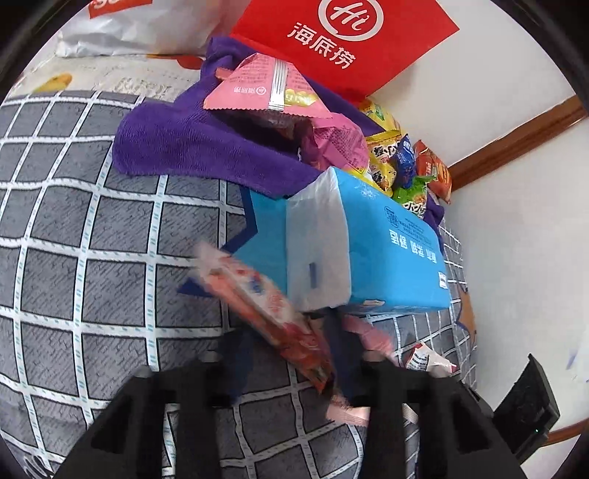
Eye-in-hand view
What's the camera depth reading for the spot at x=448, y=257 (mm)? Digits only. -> 380
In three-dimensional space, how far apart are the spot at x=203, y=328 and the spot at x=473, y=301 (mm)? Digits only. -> 684
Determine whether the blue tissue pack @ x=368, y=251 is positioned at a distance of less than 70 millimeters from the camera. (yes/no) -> no
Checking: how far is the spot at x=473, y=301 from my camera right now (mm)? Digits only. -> 479
